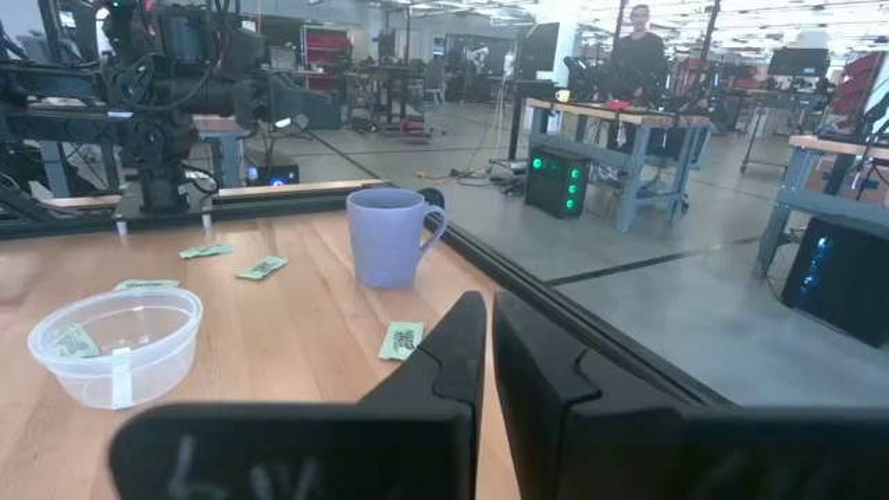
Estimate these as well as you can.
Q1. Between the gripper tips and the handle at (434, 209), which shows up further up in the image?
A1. the handle at (434, 209)

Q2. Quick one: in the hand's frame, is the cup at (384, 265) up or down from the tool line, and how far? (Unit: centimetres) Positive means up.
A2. -14.0

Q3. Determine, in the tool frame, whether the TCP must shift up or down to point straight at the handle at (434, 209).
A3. down

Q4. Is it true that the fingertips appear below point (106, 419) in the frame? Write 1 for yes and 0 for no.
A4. 0

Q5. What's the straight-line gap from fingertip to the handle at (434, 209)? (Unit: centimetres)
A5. 43.9

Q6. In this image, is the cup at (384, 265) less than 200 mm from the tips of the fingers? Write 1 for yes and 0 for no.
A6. 0

